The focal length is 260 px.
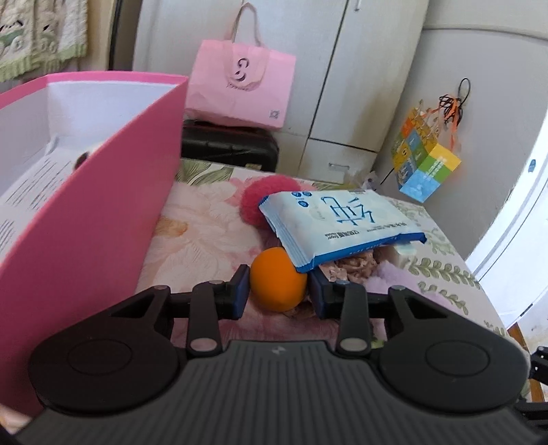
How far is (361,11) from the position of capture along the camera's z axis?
2.213 ft

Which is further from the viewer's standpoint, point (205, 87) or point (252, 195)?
point (205, 87)

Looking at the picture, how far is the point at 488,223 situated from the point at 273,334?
2.083ft

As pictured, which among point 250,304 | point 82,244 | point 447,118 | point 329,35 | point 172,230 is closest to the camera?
point 82,244

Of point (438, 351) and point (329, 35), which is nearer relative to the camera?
point (438, 351)

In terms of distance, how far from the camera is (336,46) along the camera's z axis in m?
0.759

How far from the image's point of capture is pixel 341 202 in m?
0.197

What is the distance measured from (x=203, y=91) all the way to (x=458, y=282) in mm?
765

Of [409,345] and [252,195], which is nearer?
[409,345]

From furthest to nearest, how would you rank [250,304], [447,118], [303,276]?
[447,118], [250,304], [303,276]

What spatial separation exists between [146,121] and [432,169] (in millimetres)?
720

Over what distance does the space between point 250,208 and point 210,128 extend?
1.977 ft

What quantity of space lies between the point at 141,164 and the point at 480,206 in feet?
2.386

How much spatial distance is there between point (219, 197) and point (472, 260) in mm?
680

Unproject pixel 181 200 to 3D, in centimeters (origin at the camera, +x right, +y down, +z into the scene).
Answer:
(-9.5, -1.1, 24.3)

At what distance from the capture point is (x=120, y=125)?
0.787 ft

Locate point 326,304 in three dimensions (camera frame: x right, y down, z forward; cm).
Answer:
(2.2, 4.1, 10.5)

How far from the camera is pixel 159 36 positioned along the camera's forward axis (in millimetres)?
646

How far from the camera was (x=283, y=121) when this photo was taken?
742 mm

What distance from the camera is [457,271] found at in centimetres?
26.0

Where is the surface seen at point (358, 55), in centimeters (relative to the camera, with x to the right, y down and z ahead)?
(30.5, -57.5, 78.7)

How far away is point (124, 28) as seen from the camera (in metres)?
0.707

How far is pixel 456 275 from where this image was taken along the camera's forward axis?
25.3 cm
